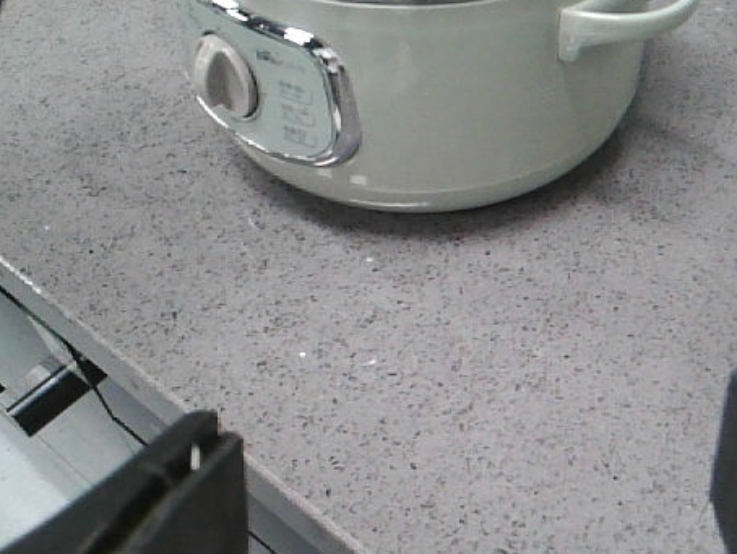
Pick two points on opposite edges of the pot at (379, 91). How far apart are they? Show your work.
True size ≈ 21.3 cm
Edge pixels: (182, 41), (643, 41)
Size in pixels = 643 − 182 = 461 px
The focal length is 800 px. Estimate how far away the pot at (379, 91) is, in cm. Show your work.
Depth = focal length × true size ÷ size in pixels = 800 × 21.3 ÷ 461 = 37.0 cm
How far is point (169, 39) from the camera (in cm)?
53.4
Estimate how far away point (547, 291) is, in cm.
38.6
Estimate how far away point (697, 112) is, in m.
0.48
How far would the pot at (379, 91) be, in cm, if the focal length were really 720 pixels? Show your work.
Depth = focal length × true size ÷ size in pixels = 720 × 21.3 ÷ 461 = 33.3 cm
